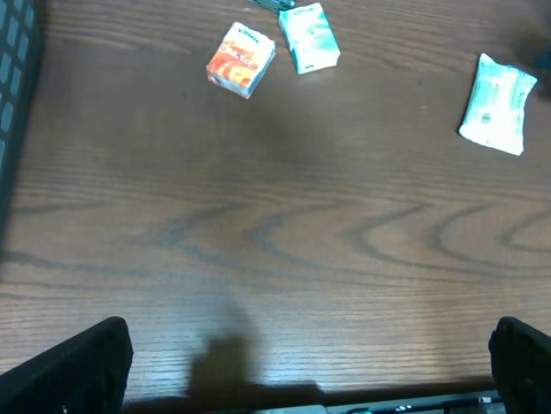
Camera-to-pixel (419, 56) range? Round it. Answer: Approximately 0.48 m.
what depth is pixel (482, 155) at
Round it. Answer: Close to 0.46 m.
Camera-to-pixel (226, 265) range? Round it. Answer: About 0.40 m from the camera.
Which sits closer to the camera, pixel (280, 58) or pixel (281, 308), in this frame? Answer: Should be pixel (281, 308).
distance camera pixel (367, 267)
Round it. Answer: Maybe 0.42 m.
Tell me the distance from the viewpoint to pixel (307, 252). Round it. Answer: About 0.41 m.
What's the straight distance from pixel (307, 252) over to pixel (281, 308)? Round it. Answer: Approximately 0.07 m.
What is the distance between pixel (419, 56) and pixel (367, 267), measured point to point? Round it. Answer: 0.29 m or so.
